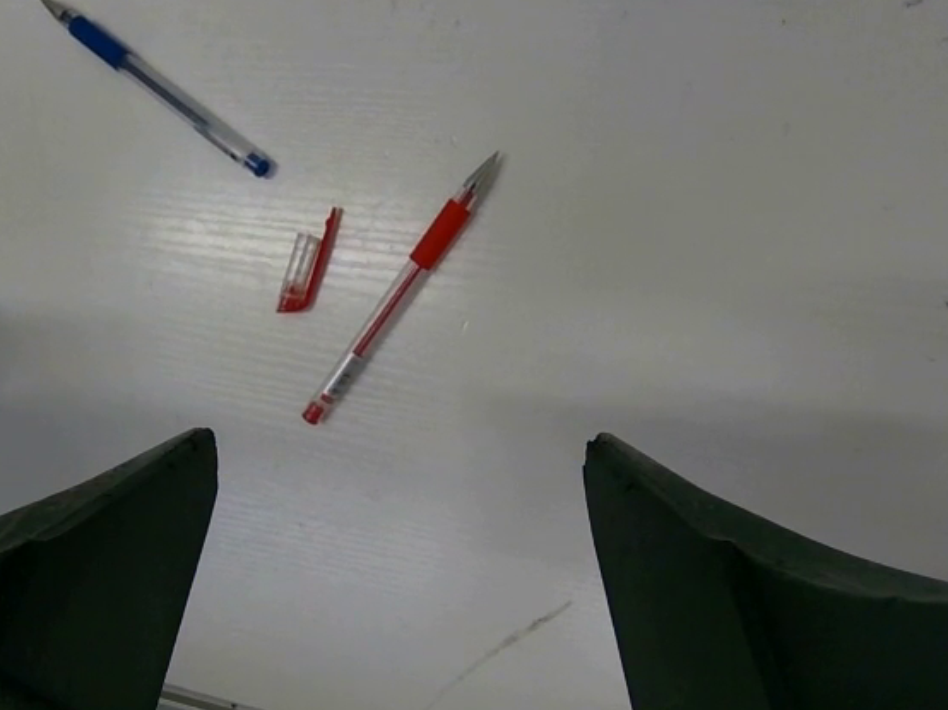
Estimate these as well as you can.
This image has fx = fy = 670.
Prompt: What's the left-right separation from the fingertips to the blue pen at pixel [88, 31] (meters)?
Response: Left by 0.145 m

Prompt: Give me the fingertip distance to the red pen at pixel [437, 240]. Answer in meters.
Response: 0.138 m

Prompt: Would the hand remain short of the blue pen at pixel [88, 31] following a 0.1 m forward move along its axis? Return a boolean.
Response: True

